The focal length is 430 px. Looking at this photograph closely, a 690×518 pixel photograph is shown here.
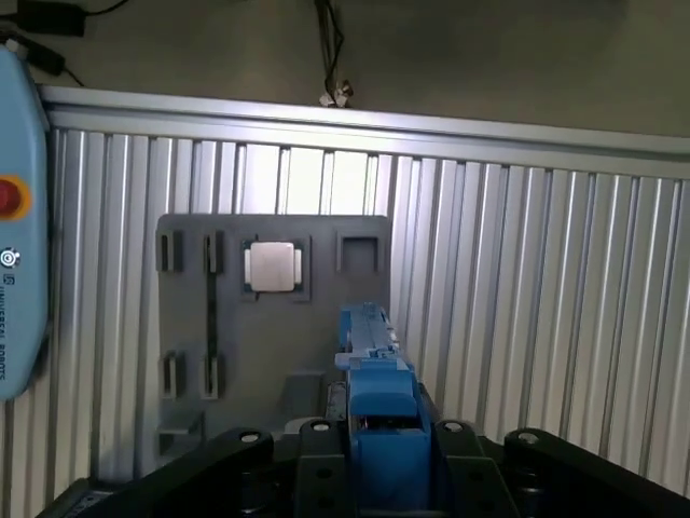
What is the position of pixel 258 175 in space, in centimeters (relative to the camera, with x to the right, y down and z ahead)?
(-7.6, -7.8, 37.6)

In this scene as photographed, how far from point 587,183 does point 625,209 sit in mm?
43

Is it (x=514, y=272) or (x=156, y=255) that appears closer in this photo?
(x=156, y=255)

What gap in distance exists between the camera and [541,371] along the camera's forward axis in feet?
1.27

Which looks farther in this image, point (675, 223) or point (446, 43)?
point (446, 43)

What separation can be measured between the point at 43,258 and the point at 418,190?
1.060ft

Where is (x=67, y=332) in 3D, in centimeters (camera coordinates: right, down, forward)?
(-25.2, 6.3, 38.2)

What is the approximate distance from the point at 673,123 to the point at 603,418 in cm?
119.9

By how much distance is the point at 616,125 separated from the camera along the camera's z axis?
1.19m

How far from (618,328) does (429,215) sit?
0.677ft

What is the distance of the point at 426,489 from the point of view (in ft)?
0.35

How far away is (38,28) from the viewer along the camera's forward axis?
1141 mm

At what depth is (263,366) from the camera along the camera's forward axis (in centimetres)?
38.2

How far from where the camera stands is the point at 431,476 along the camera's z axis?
0.348 feet

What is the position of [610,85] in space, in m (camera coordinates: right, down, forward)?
(0.756, -0.505, 1.191)

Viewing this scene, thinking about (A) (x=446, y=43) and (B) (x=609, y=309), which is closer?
(B) (x=609, y=309)

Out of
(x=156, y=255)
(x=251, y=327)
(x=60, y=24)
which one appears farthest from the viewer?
(x=60, y=24)

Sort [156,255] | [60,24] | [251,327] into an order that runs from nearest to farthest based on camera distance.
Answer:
1. [156,255]
2. [251,327]
3. [60,24]

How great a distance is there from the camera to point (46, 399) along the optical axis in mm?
385

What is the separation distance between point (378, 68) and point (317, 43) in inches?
7.26

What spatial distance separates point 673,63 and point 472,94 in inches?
23.04

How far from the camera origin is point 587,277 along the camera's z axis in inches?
15.17

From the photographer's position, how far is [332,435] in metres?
0.10
